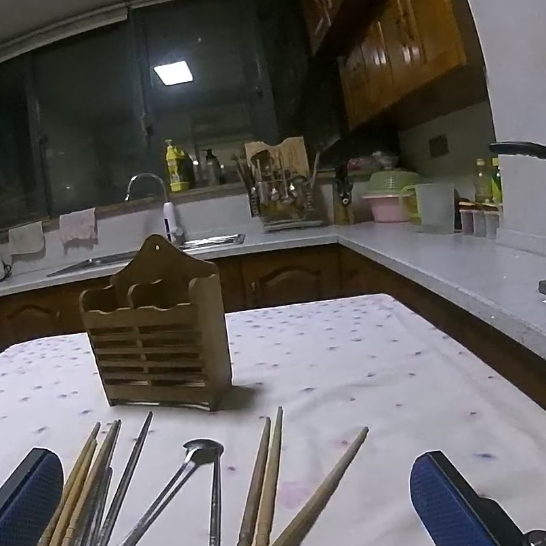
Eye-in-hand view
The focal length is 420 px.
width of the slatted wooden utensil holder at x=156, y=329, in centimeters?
15.5 cm
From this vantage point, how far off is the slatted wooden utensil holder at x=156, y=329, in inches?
16.7 in
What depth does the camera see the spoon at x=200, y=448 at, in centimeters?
35.9 cm
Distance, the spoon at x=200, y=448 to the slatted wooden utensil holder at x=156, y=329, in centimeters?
13.4 cm
